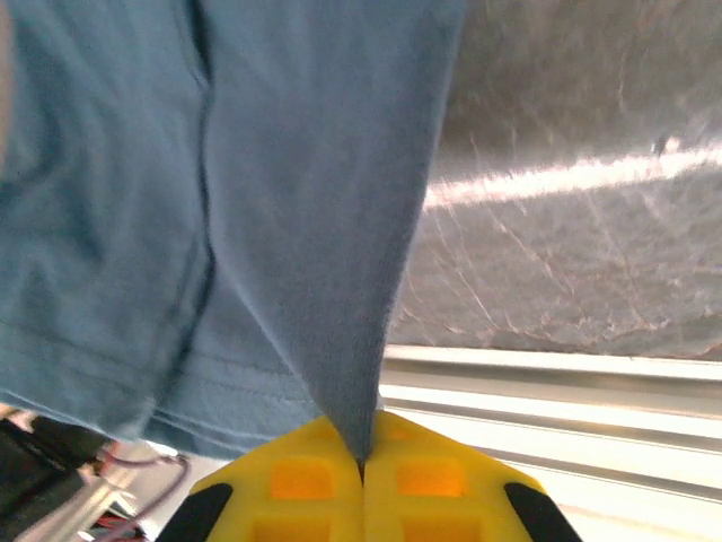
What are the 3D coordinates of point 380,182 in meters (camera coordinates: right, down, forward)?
(0.005, -0.028, 0.145)

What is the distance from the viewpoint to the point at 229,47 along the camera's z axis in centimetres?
15.4

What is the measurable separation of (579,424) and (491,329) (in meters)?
0.06

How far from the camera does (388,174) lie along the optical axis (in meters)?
0.14

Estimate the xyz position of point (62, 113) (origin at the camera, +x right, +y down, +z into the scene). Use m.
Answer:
(-0.145, -0.073, 0.208)

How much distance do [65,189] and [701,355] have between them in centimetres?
28.2

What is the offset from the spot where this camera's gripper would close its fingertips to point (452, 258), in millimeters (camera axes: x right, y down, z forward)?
(32, -39, 73)

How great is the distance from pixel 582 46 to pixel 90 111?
203 millimetres

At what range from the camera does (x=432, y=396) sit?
0.22 metres

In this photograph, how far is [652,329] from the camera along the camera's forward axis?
5.76 inches

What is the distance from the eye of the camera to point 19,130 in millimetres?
215

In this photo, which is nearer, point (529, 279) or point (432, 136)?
point (432, 136)

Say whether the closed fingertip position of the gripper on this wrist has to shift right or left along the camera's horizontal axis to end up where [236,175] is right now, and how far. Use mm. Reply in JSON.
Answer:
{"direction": "left", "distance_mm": 51}

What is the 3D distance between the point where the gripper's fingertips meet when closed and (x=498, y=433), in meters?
0.14

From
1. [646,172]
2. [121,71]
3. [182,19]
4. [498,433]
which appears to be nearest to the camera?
[646,172]

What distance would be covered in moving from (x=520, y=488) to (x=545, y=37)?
0.11 meters

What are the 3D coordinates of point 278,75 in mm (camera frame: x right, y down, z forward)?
(-30, -66, 151)

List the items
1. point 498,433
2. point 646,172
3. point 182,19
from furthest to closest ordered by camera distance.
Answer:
1. point 498,433
2. point 182,19
3. point 646,172

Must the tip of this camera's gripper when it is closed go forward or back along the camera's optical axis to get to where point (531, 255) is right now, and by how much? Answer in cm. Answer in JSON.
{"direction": "forward", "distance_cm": 5.8}

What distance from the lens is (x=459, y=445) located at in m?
0.07

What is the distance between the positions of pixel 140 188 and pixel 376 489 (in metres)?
0.19

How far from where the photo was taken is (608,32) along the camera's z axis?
107 mm

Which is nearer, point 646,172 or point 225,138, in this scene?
point 646,172

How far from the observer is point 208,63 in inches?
6.35

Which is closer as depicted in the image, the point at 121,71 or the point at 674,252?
the point at 674,252

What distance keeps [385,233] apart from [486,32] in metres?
0.06

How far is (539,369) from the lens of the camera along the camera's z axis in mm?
179
